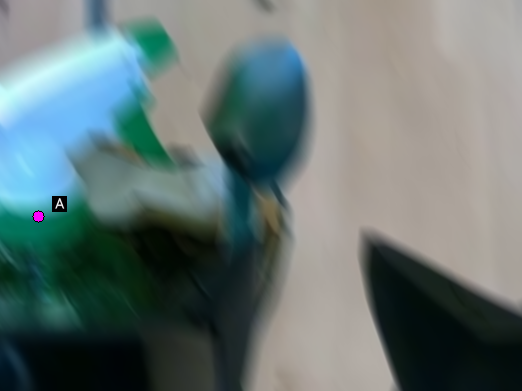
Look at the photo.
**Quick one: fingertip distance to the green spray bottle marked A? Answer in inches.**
3.8 in.

